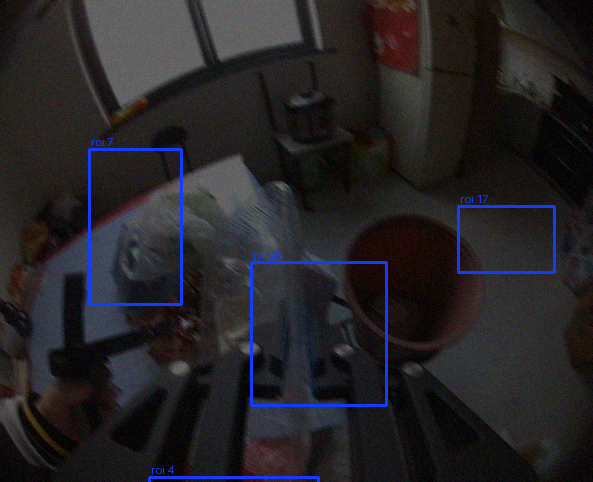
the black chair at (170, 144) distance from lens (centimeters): 101.9
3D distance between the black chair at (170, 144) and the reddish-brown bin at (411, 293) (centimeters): 128.5
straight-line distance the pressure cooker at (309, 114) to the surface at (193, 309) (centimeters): 107.7
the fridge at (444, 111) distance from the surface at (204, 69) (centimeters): 148.3
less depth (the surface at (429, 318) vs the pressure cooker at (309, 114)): surface at (429, 318)
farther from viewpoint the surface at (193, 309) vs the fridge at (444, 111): fridge at (444, 111)
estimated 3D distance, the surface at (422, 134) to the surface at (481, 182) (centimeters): 86.4
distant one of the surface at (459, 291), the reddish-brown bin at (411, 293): reddish-brown bin at (411, 293)
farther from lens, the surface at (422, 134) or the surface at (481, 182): surface at (481, 182)
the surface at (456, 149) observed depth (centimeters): 122.8
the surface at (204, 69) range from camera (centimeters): 100.1
